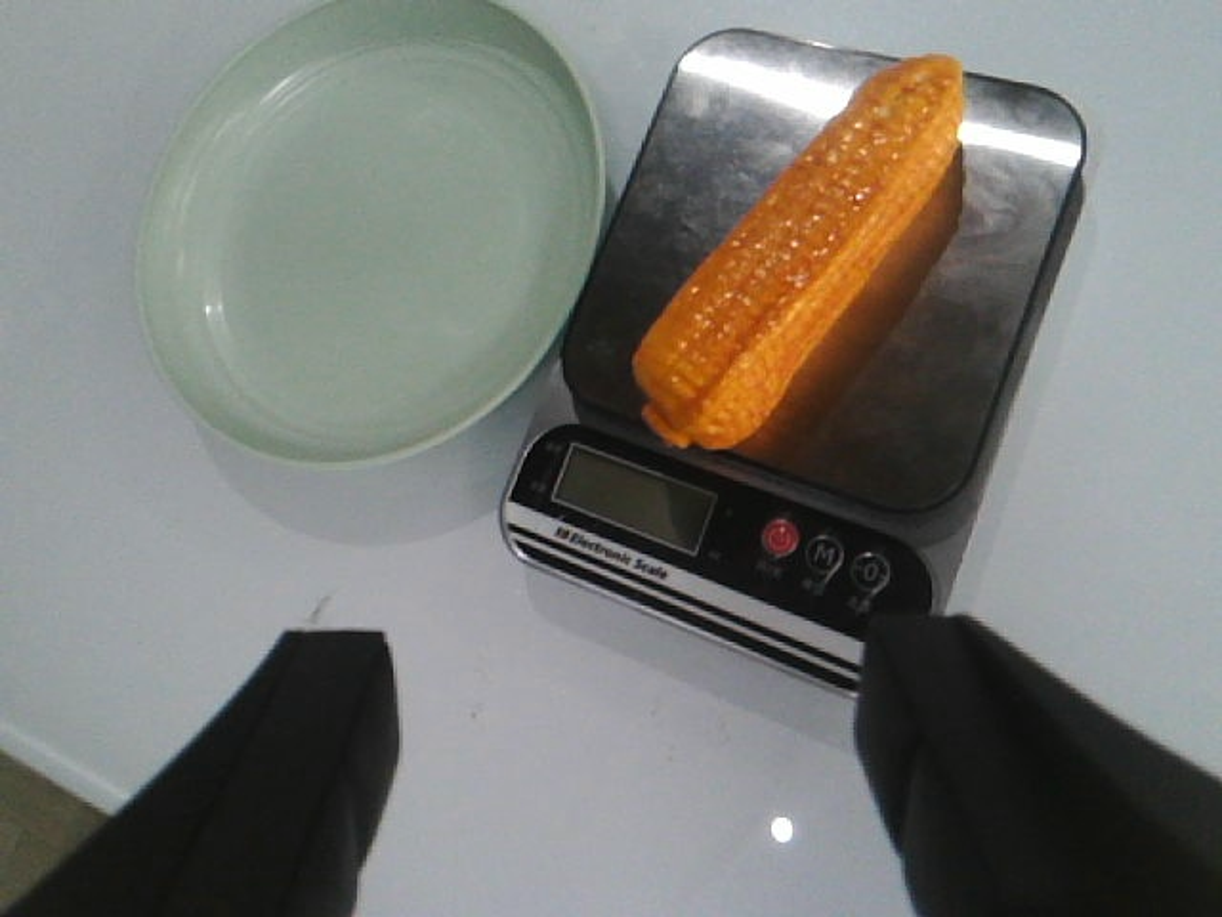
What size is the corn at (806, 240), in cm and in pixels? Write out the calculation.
True size ~ 13.7 cm
Opposite edges: (661, 437), (943, 56)
Apparent size = sqrt((943 - 661)**2 + (437 - 56)**2) = 474 px
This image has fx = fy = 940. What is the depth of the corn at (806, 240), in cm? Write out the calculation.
Depth = focal length * true size / apparent size = 940 * 13.7 / 474 = 27.2 cm
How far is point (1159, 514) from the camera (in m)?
0.297
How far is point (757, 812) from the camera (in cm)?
31.0
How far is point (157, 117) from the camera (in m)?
0.441
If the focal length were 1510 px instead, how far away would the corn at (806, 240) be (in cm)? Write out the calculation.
Depth = focal length * true size / apparent size = 1510 * 13.7 / 474 = 43.6 cm
